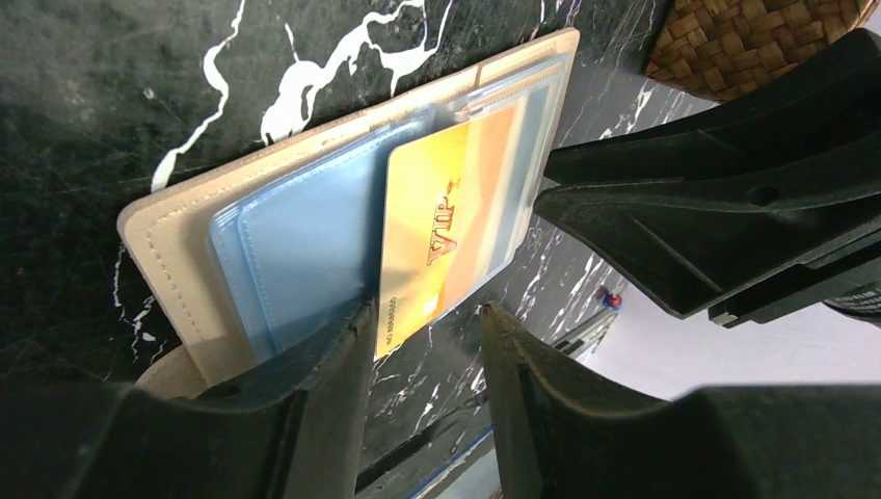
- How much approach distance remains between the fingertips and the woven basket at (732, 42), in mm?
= 141
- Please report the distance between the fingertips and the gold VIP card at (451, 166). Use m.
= 0.047
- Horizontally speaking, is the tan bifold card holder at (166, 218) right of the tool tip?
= nope
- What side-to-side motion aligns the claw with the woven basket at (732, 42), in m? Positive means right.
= 0.152
